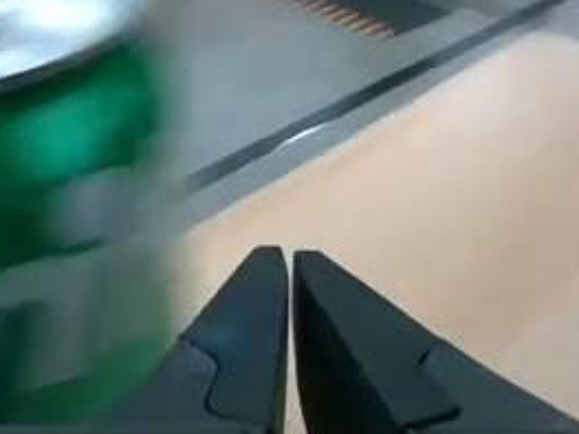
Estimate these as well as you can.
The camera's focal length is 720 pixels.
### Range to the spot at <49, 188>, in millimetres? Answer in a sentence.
From where the picture was taken, the spot at <49, 188> is about 114 millimetres away.

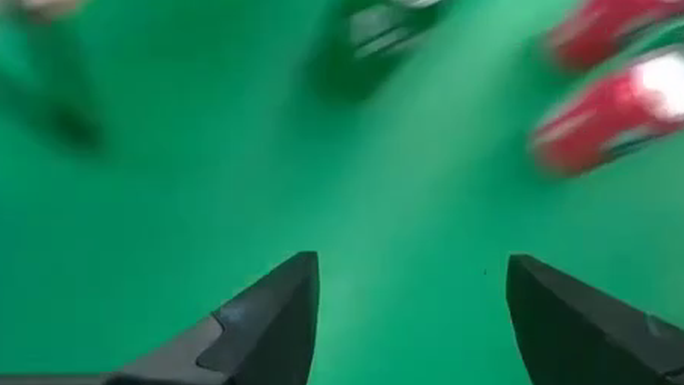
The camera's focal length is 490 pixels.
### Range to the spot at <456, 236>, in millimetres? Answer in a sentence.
From where the picture was taken, the spot at <456, 236> is about 382 millimetres away.

